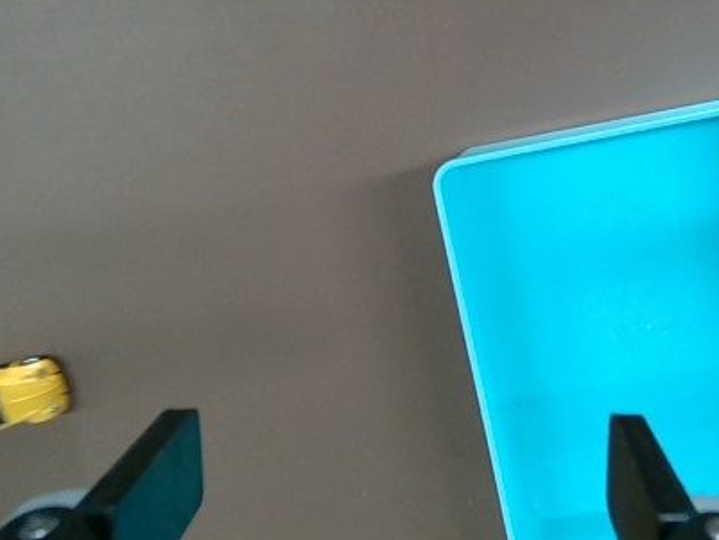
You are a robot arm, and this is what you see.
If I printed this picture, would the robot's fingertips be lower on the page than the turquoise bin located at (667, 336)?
yes

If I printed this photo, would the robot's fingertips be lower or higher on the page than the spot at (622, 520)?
higher

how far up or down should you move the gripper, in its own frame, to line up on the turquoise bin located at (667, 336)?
down: 3.8 in

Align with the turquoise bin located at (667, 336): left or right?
right

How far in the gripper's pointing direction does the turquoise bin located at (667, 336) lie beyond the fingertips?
13.2 in

